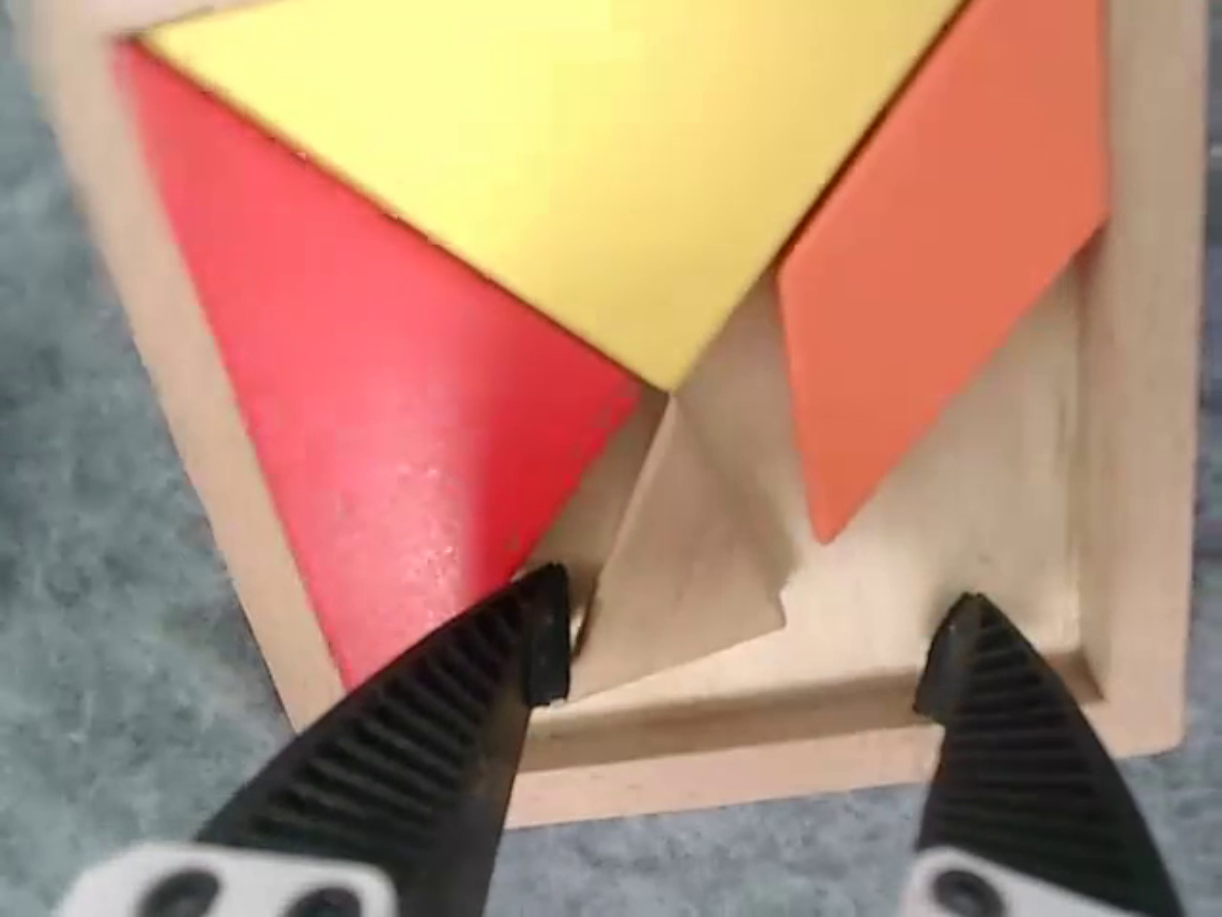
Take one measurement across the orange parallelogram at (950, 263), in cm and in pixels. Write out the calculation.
Physical size ≈ 2.6 cm
Opposite edges: (838, 182), (1021, 314)
Size in pixels = sqrt((1021 - 838)^2 + (314 - 182)^2) = 226 px
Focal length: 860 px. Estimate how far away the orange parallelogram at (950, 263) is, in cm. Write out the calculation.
Distance from the camera = focal length * physical size / size in pixels = 860 * 2.6 / 226 = 9.9 cm
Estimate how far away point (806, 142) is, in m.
0.092
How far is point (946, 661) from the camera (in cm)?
10.7
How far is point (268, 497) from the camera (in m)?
0.112
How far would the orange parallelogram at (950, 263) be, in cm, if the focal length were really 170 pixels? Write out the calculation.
Distance from the camera = focal length * physical size / size in pixels = 170 * 2.6 / 226 = 2.0 cm
